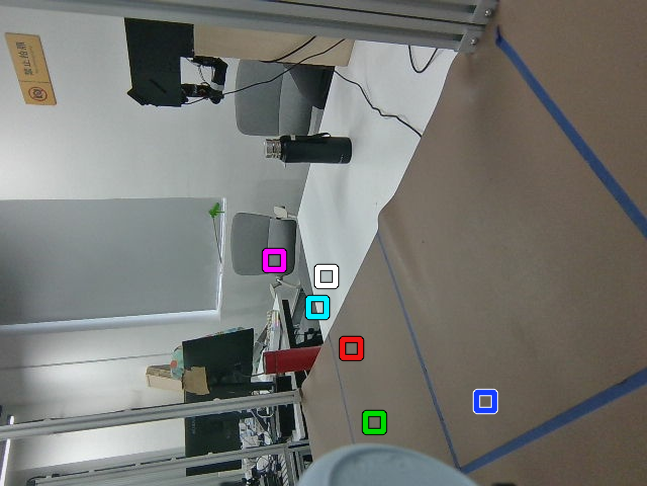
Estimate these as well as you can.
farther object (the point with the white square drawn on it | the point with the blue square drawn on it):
the point with the white square drawn on it
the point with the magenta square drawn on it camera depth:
3.1 m
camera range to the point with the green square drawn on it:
0.9 m
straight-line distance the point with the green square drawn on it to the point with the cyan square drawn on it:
0.7 m
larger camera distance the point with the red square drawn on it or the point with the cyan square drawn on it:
the point with the cyan square drawn on it
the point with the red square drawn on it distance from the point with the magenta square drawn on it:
2.2 m
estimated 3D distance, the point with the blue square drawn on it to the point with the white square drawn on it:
1.0 m
